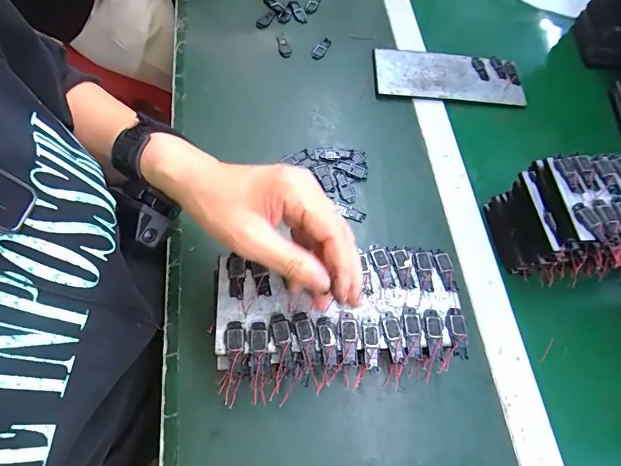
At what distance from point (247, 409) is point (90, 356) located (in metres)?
0.146

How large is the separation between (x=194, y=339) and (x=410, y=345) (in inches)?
7.56

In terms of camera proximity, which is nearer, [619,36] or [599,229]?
[599,229]

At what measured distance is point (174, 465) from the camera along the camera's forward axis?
29.6 centimetres

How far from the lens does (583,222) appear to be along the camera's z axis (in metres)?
0.304

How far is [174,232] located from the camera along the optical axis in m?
0.372

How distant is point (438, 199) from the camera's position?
1.363 feet

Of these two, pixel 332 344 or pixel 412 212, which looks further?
pixel 412 212

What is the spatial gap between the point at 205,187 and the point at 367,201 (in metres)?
0.216

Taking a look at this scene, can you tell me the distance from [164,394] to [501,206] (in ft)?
1.240

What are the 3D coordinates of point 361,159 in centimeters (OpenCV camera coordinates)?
(6.0, -8.5, 42.7)

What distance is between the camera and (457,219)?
0.409 meters

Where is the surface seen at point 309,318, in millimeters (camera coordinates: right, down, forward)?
(-1, 68, 292)

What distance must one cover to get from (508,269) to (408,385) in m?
0.166

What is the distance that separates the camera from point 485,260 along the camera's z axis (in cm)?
38.5

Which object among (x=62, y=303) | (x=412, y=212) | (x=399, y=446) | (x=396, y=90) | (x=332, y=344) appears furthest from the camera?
(x=396, y=90)

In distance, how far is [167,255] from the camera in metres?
0.365

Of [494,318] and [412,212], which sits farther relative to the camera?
[412,212]

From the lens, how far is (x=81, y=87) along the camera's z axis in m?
0.315

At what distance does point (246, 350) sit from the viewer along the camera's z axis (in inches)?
11.02

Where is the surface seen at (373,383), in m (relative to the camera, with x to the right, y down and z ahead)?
(0.056, 0.134, 0.328)

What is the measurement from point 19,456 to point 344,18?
553 mm

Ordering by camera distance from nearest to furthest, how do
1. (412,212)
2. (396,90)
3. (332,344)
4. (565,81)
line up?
1. (332,344)
2. (412,212)
3. (396,90)
4. (565,81)
